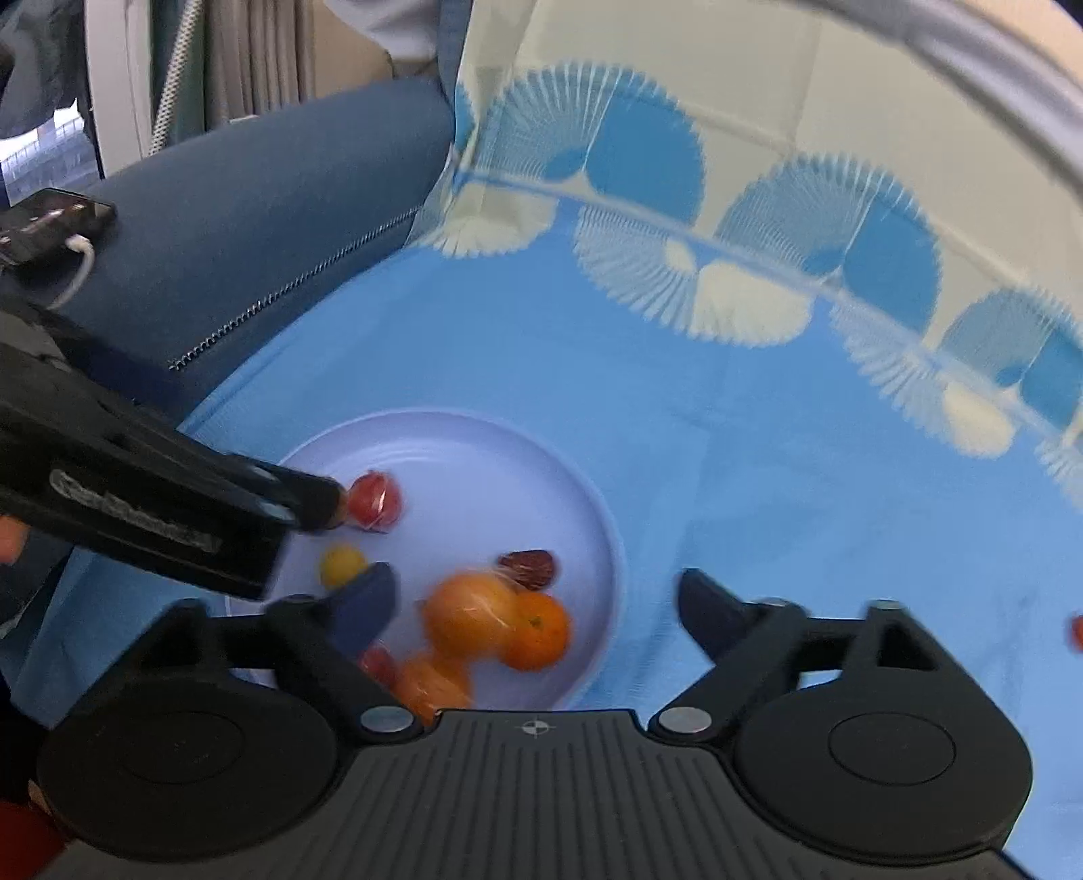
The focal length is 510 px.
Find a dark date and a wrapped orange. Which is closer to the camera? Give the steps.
Dark date: at (527, 566), depth ≈ 24.7 cm
Wrapped orange: at (471, 612), depth ≈ 18.4 cm
Comparison: 18.4 < 24.7
Closer to the camera: wrapped orange
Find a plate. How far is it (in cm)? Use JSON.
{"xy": [601, 514], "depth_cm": 26.3}
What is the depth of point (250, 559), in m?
0.089
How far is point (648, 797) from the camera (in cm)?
4.4
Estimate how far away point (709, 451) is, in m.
0.340
